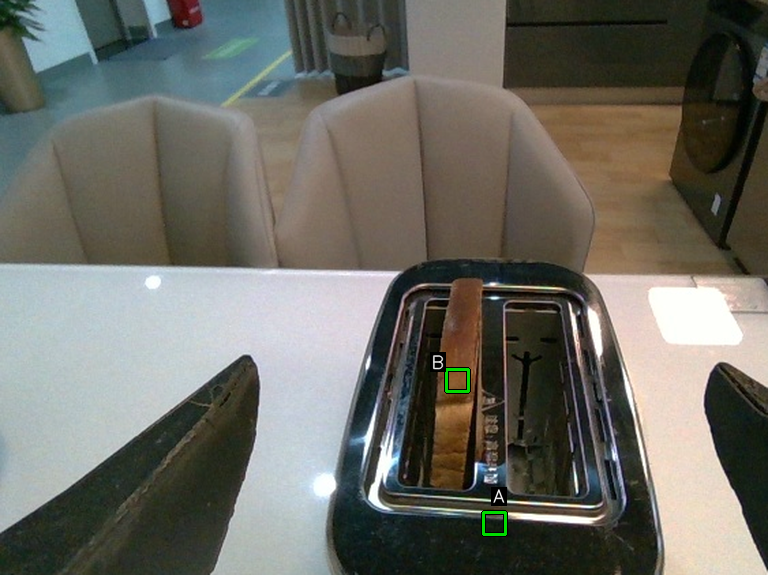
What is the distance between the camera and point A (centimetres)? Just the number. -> 23.8
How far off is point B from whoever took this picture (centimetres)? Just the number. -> 27.4
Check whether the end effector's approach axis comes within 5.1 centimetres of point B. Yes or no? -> no
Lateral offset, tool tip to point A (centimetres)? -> right: 1.7
